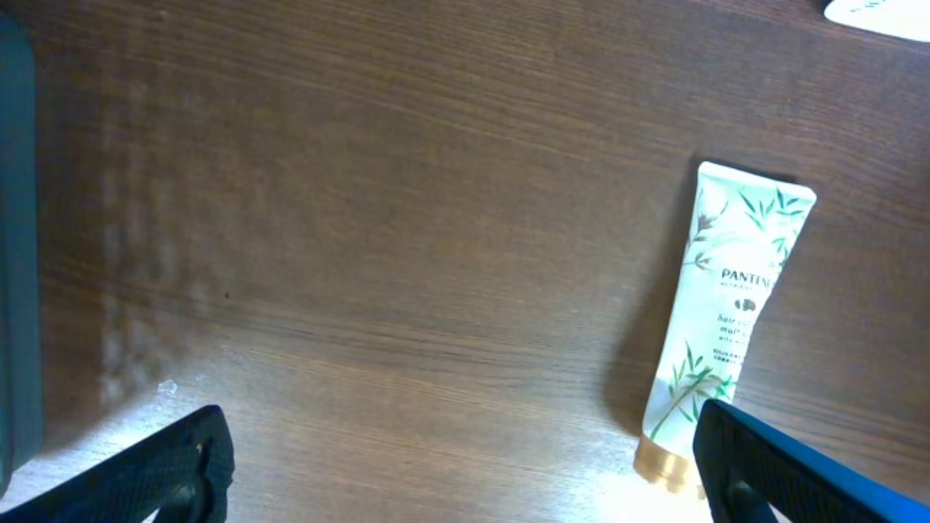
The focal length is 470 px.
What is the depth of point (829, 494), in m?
0.063
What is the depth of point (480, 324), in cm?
33.3
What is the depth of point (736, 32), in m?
0.294
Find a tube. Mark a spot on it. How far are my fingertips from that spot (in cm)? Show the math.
Where the fingertips would meet: pixel (462, 429), depth: about 9.5 cm
Tube: pixel (750, 208), depth: about 29.7 cm
Forward = object depth - fingertip depth = 29.7 - 9.5 = 20.2 cm
Right of the fingertips: about 18.0 cm
Down from the fingertips: about -6.8 cm
Distance = sqrt(forward^2 + right^2 + down^2) = sqrt(20.2^2 + 18.0^2 + (-6.8)^2) = 27.9 cm
